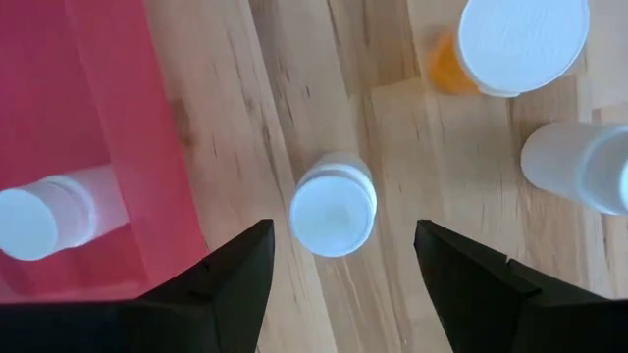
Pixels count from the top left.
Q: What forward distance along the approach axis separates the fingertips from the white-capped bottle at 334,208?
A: Roughly 22 mm.
